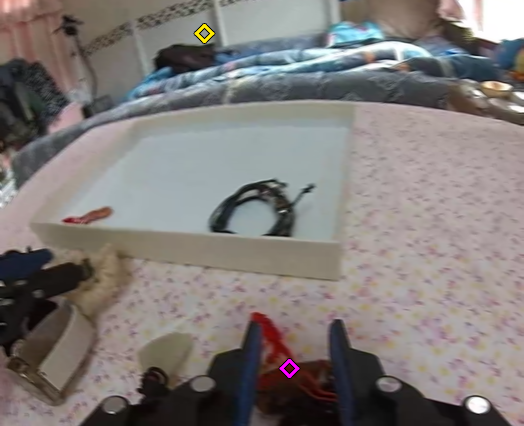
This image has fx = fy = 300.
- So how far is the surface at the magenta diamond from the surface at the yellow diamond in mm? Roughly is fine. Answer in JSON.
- {"result_mm": 3033}
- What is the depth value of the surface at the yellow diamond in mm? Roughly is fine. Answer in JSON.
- {"result_mm": 2486}
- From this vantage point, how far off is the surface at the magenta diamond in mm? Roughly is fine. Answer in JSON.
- {"result_mm": 132}
